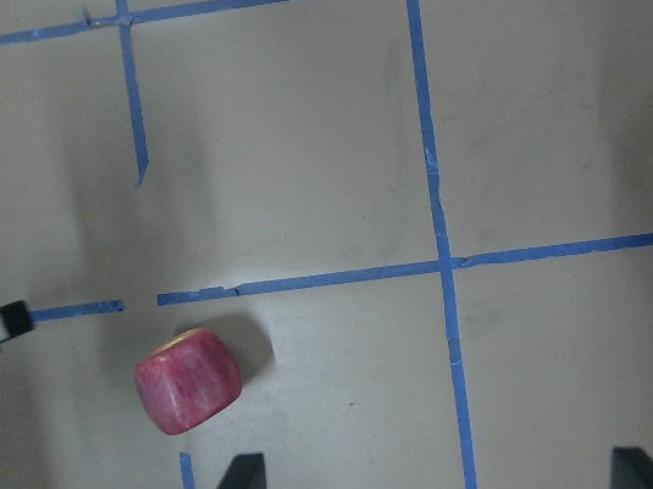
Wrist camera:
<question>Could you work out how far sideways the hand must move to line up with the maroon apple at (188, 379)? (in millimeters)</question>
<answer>Should be 169 mm left.</answer>
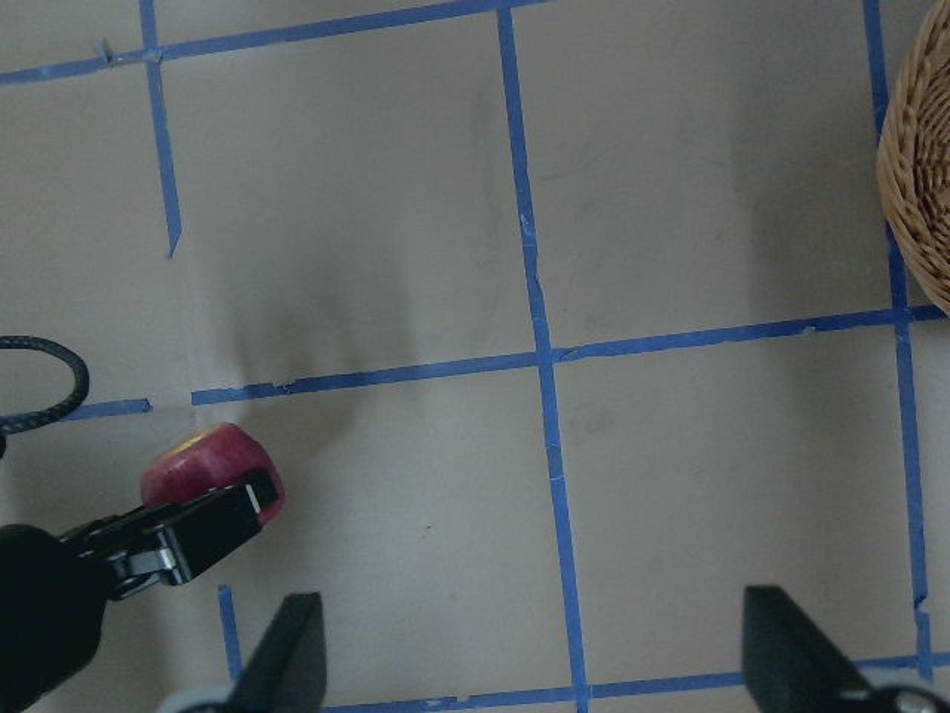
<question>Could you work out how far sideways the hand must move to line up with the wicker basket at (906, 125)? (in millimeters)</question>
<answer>Should be 225 mm right.</answer>
